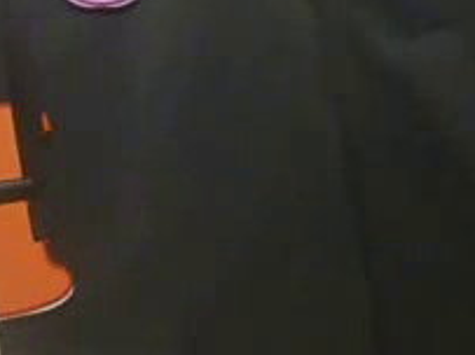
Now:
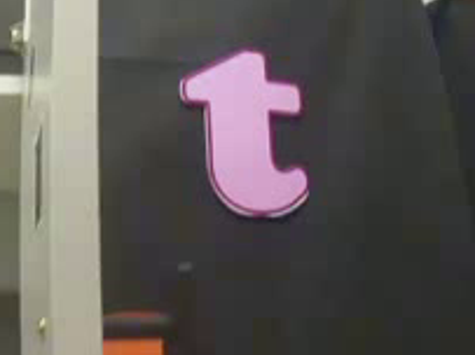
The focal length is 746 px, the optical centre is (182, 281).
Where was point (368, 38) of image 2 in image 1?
out of view
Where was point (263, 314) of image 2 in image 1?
[110, 105]
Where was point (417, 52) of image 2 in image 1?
out of view
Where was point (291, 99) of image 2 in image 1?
out of view
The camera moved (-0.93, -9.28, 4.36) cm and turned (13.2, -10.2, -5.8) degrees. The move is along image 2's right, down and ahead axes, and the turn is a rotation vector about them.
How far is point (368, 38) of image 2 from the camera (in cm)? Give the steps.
Match in image 1: out of view, so can't triangulate
Estimated depth ≈ 119.4 cm
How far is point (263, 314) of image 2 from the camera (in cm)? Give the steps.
Match in image 1: (110, 105)
Lens distortion: too large to triangulate
Estimated depth ≈ 105.3 cm
